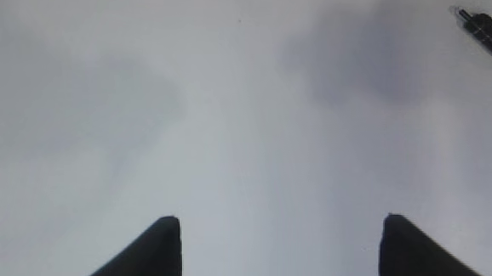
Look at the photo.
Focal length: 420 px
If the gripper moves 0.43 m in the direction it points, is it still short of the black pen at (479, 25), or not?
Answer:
no
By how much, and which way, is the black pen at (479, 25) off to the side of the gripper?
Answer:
right 0.137 m
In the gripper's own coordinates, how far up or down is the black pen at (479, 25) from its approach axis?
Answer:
up 0.040 m
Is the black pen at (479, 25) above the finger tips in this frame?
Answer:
yes
